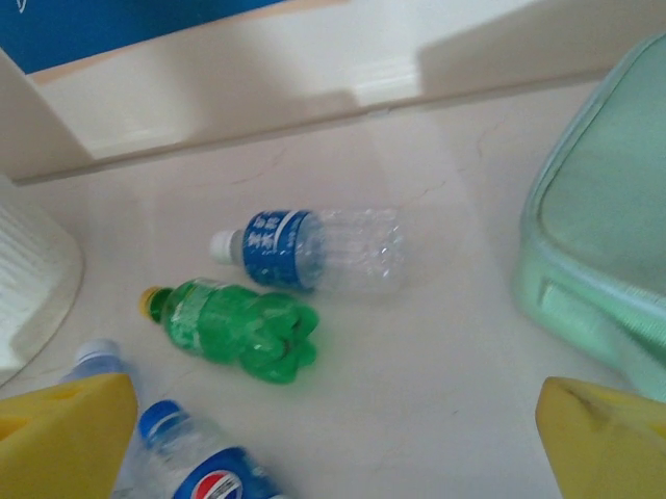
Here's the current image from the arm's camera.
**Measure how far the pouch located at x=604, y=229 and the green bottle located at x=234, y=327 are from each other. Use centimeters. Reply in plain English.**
Roughly 22.4cm in a straight line.

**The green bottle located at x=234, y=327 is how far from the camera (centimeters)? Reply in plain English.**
Depth: 27.3cm.

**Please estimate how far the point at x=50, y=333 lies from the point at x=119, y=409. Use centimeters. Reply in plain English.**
~38.7cm

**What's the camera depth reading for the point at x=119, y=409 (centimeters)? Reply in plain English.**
Looks like 8.8cm.

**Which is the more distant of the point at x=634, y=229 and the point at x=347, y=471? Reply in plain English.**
Looks like the point at x=347, y=471.

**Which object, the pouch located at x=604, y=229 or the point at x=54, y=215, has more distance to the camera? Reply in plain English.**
It would be the point at x=54, y=215.

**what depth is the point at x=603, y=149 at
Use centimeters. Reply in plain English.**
Estimated at 24.1cm.

